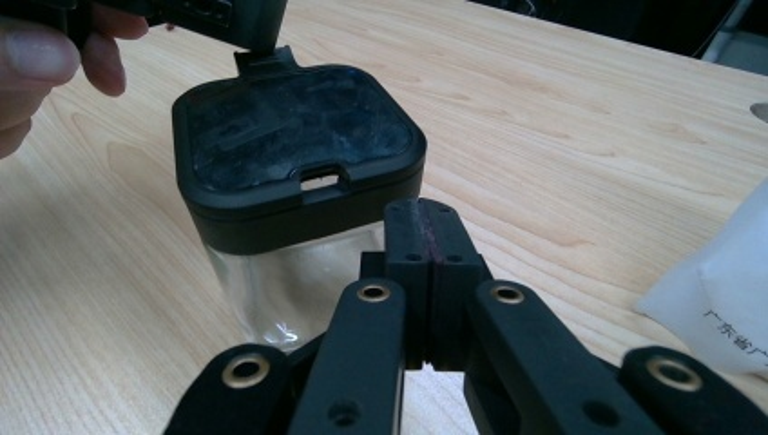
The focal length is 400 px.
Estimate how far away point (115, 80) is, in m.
0.159
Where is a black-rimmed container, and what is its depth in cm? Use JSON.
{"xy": [303, 145], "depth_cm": 11.5}
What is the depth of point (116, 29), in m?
0.150
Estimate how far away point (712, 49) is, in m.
1.225
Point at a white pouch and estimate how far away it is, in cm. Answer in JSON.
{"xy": [707, 299], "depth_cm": 15.3}
